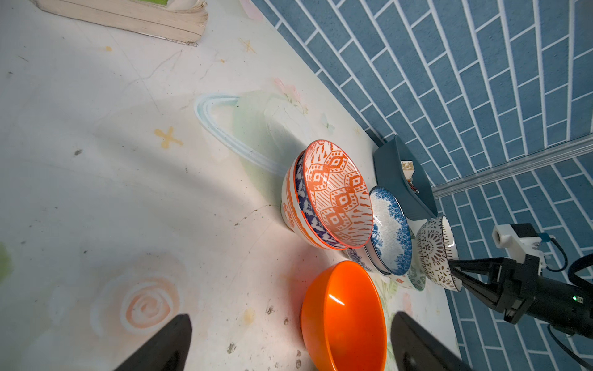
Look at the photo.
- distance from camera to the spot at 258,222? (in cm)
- It's about 23.2 centimetres away.
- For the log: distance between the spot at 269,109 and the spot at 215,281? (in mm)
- About 236 millimetres, straight-line.
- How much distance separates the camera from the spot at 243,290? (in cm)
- Roughly 19.6 centimetres.
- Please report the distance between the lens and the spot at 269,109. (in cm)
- 31.3 centimetres, roughly.
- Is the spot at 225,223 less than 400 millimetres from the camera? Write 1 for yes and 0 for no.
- 1
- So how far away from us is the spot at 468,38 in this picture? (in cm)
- 42.6 centimetres, roughly.
